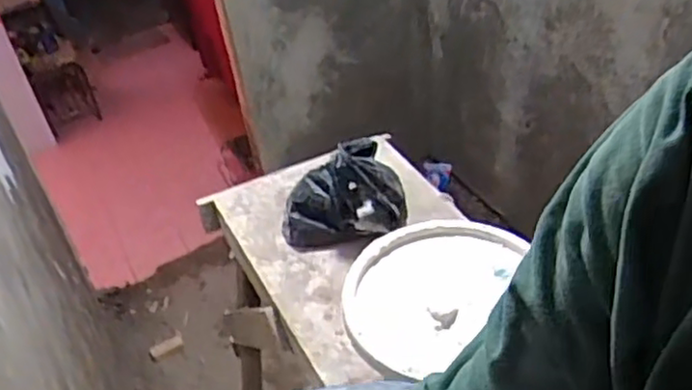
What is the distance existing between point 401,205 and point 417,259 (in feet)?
0.982

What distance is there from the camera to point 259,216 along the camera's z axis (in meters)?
1.350

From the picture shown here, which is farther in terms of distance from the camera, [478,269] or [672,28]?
[672,28]

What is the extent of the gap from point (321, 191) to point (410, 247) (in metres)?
0.286

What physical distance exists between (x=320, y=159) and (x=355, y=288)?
1.855 feet

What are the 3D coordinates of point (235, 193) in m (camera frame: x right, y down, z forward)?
(-0.223, -0.003, 1.387)

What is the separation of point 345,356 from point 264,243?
314 mm

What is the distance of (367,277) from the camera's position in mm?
967

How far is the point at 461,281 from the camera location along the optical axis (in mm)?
947

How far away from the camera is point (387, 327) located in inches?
35.02

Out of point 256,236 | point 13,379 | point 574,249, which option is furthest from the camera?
point 256,236

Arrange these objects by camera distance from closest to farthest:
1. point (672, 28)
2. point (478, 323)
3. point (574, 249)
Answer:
1. point (574, 249)
2. point (478, 323)
3. point (672, 28)

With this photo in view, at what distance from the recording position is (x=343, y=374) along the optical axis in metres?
1.056

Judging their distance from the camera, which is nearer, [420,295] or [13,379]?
[420,295]

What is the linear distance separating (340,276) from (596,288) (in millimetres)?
916

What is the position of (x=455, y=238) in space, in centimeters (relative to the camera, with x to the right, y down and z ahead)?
(16.3, 6.5, 101.8)

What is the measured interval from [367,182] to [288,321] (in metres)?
0.276

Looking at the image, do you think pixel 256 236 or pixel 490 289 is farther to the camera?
pixel 256 236

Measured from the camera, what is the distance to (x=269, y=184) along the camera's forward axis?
1416 mm

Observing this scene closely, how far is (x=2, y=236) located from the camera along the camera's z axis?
1579 millimetres

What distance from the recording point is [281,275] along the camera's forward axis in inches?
48.29

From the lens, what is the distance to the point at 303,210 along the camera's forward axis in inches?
49.46

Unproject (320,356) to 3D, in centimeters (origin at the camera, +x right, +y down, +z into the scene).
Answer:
(-4.0, 25.5, 108.4)
